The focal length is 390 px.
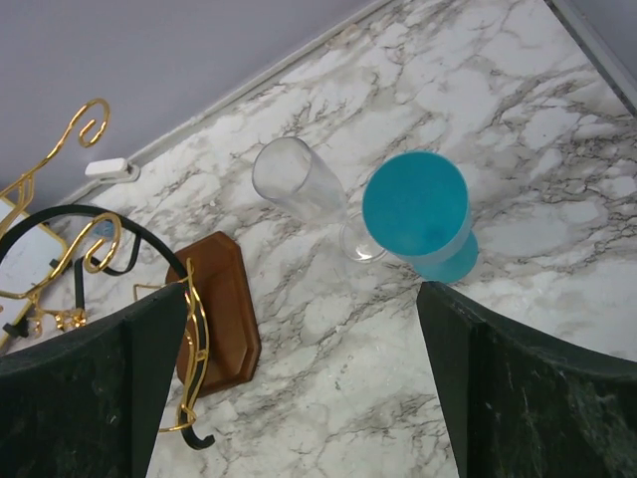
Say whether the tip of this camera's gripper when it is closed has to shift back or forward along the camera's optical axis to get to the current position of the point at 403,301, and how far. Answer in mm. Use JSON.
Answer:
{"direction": "forward", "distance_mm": 299}

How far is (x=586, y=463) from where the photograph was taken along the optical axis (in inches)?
2.50

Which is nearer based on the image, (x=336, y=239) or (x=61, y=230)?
(x=336, y=239)

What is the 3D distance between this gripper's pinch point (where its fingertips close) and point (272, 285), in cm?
38.3

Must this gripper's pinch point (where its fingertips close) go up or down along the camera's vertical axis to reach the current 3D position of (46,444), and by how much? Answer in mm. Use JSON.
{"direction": "down", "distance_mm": 19}

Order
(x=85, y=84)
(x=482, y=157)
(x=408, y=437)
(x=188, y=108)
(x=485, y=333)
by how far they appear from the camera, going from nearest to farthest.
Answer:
(x=485, y=333) < (x=408, y=437) < (x=482, y=157) < (x=85, y=84) < (x=188, y=108)

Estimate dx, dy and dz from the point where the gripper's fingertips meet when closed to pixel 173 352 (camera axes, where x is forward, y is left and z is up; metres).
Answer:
(-0.015, 0.044, -0.020)

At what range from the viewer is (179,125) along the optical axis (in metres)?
0.688

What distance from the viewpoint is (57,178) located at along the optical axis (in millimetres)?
731

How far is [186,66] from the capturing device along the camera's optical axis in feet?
1.951

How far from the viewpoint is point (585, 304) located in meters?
0.374

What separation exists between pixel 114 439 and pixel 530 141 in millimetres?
468

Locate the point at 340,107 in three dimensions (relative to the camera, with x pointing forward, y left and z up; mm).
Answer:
(550, -29, 188)

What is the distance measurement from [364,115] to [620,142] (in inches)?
11.40

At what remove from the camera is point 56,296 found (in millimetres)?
712

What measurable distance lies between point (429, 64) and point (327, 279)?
0.309m

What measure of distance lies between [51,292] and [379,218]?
692 millimetres

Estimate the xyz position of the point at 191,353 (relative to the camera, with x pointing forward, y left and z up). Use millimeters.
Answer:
(525, 173, -151)

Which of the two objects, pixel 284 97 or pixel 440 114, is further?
pixel 284 97

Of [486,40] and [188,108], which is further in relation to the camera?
[188,108]

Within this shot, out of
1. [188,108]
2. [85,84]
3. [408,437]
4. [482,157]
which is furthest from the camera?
[188,108]

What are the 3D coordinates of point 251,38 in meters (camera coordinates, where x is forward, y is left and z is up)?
(0.581, 0.103, 0.302)

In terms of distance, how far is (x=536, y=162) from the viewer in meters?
0.423

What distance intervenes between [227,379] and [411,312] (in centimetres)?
25.2

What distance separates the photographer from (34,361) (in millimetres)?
78

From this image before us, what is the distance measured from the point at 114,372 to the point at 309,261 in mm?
418

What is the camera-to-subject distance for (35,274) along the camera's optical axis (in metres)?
0.689
